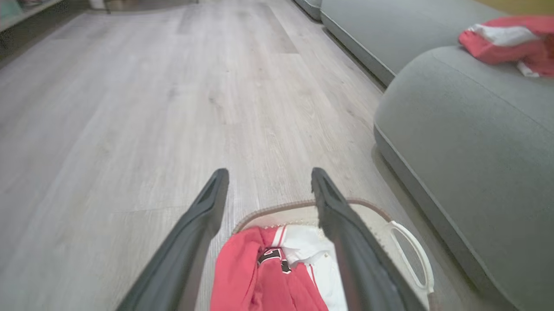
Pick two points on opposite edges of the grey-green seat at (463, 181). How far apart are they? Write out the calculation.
True size ≈ 46.5 cm
Edges: (463, 50), (463, 271)
Size in the image = 271 − 50 = 221 px
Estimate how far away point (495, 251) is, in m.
0.34
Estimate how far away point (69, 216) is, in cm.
49.2
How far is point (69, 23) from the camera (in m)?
1.38
